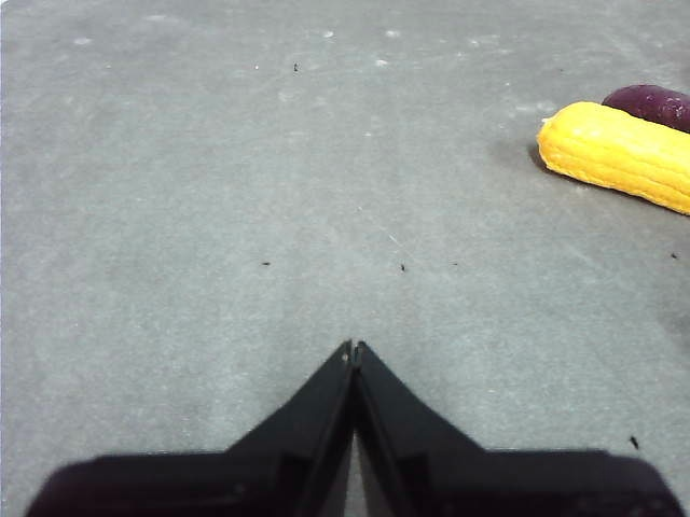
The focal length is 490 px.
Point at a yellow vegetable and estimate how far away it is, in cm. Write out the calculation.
Position in the image: (615, 156)
Endpoints: (608, 187), (631, 117)
Apparent size = sqrt((631 - 608)**2 + (187 - 117)**2) = 74 px
Physical size ~ 4.2 cm
Depth = focal length * physical size / apparent size = 490 * 4.2 / 74 = 27.8 cm
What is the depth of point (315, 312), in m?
0.233
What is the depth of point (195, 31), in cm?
49.1
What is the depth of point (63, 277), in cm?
24.8
